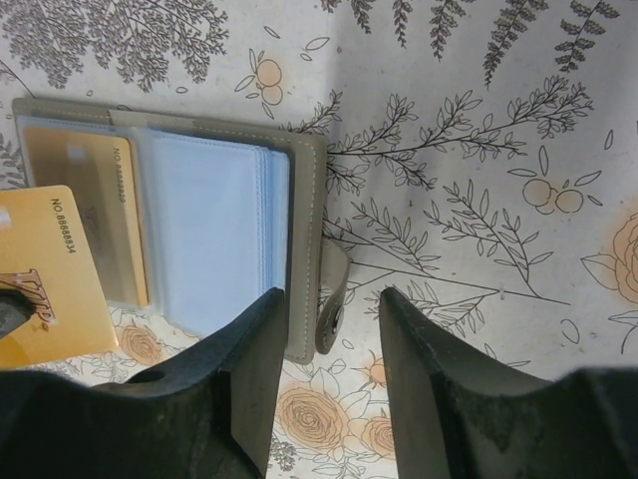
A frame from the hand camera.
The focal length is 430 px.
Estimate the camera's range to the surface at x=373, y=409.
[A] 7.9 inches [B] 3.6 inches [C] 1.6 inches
A

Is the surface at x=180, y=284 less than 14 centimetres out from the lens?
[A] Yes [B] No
B

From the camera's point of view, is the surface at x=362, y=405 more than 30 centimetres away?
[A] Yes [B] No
B

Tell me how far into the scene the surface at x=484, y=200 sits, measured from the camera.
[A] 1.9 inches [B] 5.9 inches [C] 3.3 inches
B

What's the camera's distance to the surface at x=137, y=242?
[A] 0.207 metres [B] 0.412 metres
A

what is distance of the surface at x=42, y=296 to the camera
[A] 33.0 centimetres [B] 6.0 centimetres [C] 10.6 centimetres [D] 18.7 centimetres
D

